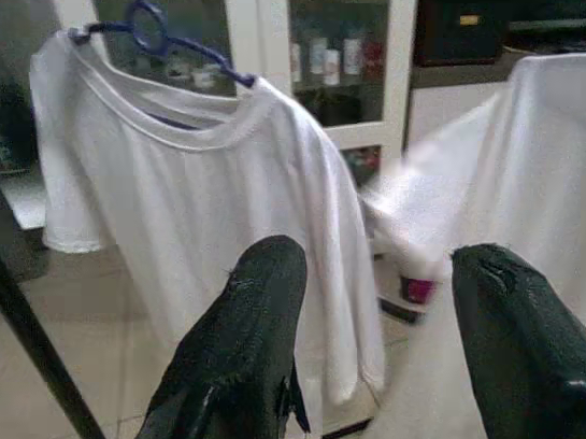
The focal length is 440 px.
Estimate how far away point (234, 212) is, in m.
0.434
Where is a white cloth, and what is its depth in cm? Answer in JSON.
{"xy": [183, 197], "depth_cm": 43.5}
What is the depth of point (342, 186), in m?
0.390
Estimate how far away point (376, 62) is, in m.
1.048
